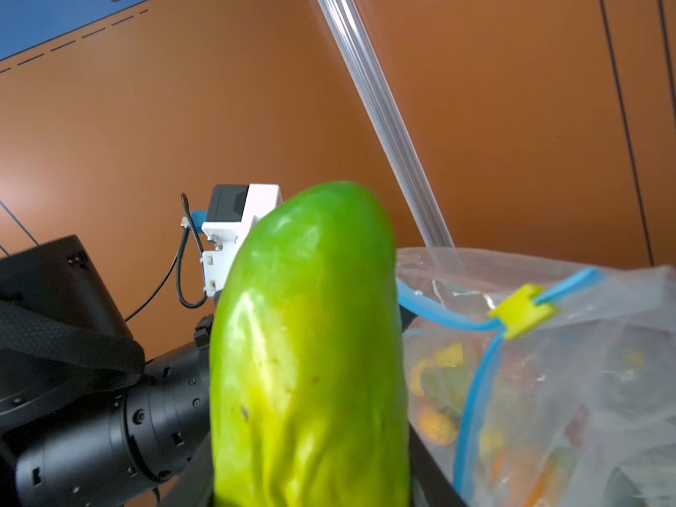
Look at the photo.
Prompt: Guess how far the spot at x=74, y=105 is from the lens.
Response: approx. 39.2 cm

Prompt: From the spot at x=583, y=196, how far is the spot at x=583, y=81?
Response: approx. 15.1 cm

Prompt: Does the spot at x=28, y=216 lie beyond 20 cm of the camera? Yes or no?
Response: yes

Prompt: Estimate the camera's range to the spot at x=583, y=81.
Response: approx. 37.0 cm

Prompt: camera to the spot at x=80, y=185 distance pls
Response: approx. 40.6 cm

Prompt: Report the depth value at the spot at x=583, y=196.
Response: approx. 44.5 cm

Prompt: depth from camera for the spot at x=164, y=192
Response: approx. 45.7 cm

